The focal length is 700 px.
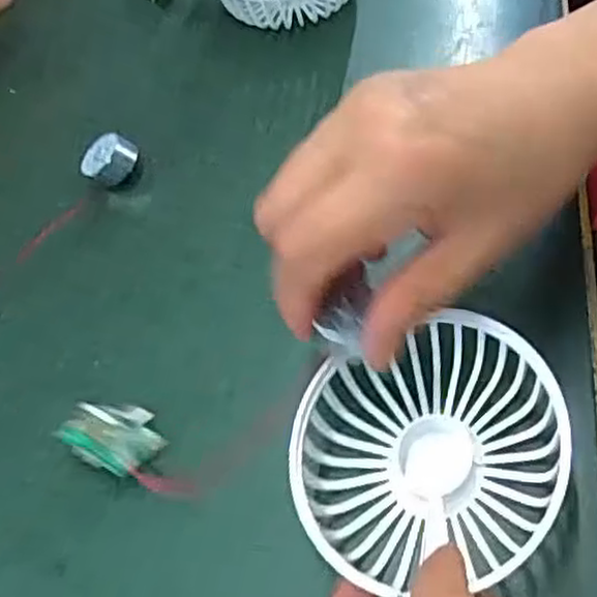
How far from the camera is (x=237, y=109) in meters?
0.386

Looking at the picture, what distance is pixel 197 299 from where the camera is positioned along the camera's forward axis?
329 mm

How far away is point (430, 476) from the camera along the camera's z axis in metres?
0.266

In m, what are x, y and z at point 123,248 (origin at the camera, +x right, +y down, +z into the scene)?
(-0.076, -0.028, 0.353)

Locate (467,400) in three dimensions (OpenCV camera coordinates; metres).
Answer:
(0.065, 0.037, 0.271)

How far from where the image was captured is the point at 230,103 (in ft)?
1.275

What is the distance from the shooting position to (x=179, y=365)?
12.39 inches

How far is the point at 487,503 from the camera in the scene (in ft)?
0.840

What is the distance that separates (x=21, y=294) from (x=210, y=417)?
11.0cm

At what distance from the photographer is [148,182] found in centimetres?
37.2

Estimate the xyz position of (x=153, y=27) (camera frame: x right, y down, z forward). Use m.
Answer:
(-0.088, -0.169, 0.437)

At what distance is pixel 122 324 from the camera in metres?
0.332

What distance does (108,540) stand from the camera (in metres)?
0.289
